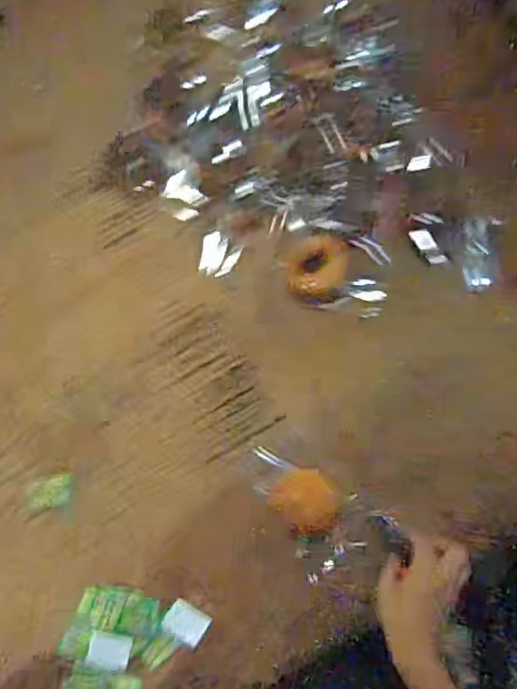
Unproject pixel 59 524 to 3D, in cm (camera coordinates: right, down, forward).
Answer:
(-24.8, 22.4, 75.0)

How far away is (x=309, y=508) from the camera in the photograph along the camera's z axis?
778mm

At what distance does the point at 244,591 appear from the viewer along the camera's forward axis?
0.758 m

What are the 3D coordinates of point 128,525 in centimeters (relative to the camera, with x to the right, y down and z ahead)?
(-16.6, 23.3, 77.6)

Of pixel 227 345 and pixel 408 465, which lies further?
pixel 227 345

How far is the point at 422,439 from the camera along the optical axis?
75.7 centimetres

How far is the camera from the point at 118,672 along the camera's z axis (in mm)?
712

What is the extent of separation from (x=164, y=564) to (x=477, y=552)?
382 mm

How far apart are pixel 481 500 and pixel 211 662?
37.7 centimetres

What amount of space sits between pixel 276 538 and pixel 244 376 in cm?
21.5

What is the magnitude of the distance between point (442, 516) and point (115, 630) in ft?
1.373

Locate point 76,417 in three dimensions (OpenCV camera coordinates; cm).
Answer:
(-23.4, 9.4, 79.1)

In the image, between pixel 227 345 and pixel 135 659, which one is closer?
pixel 135 659

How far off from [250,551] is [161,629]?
147 mm

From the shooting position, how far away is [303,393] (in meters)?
0.814

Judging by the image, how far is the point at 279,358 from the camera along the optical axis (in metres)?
0.823

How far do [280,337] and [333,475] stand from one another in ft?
0.630

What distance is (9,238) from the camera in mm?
768

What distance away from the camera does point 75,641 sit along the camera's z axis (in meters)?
0.715

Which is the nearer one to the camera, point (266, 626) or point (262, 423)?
point (266, 626)

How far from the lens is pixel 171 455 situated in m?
0.805
